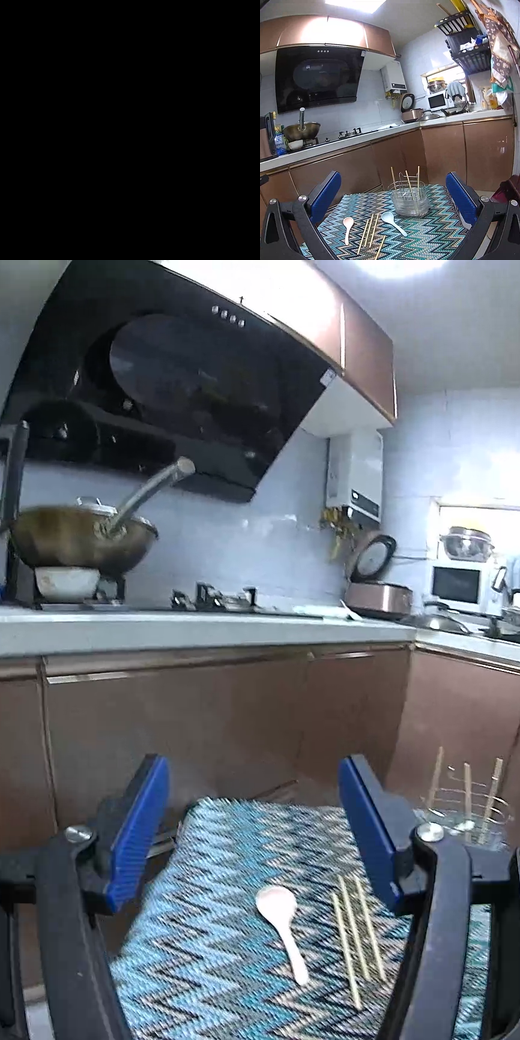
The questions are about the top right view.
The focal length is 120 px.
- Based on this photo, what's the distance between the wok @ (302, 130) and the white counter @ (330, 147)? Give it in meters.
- 0.263 meters.
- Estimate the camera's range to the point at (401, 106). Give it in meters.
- 1.732 meters.
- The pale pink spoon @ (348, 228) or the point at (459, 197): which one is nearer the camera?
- The point at (459, 197).
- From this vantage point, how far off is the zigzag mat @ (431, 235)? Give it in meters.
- 0.269 meters.
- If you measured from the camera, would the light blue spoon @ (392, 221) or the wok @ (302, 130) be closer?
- The light blue spoon.
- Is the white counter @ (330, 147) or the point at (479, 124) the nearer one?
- The white counter @ (330, 147).
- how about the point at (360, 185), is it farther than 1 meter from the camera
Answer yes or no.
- No.
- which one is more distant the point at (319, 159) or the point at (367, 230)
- The point at (319, 159).
